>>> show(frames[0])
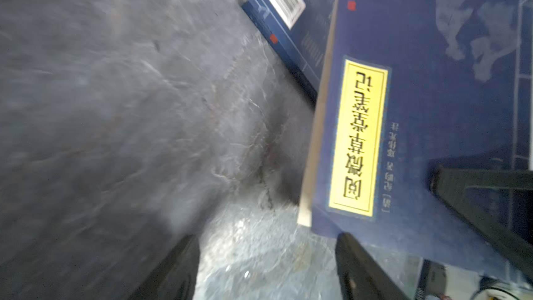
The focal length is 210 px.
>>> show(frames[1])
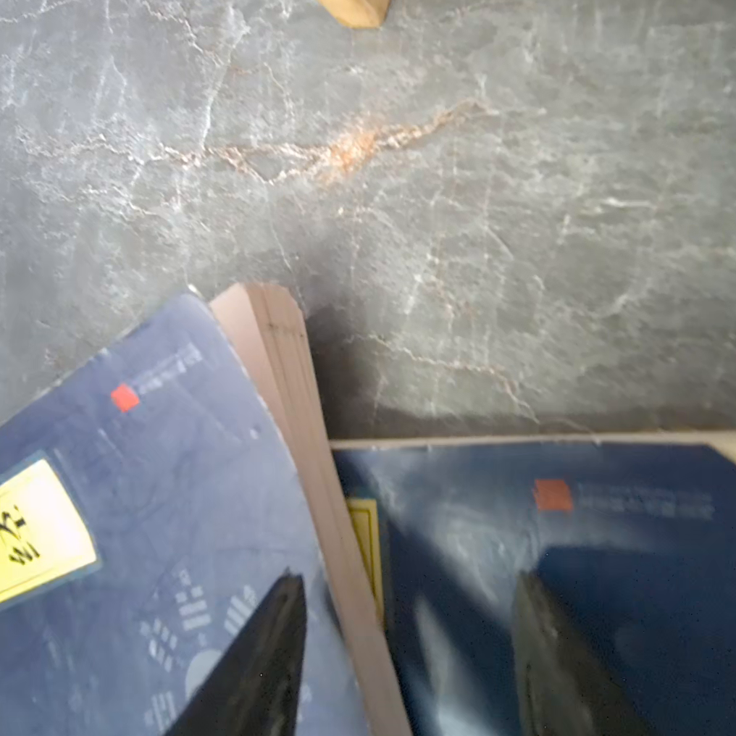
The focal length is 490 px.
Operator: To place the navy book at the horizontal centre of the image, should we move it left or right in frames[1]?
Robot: Right
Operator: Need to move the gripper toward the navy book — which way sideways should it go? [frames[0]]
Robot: Right
